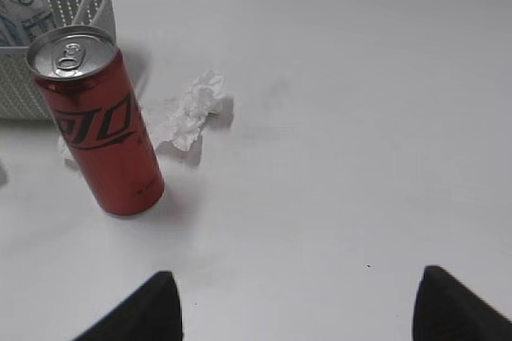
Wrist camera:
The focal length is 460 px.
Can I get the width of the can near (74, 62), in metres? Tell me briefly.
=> A grasp on the can near (74, 62) requires a jaw opening of about 0.052 m.
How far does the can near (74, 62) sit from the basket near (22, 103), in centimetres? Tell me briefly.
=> A string stretched from the basket near (22, 103) to the can near (74, 62) would measure 17.3 cm.
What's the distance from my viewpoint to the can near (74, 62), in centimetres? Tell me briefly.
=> The distance from the camera to the can near (74, 62) is 28.1 cm.
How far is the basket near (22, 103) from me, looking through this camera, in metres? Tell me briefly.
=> The basket near (22, 103) appears at a camera distance of 0.413 m.
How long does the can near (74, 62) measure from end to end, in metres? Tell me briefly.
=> The object referred to as the can near (74, 62) is roughly 0.145 m long.
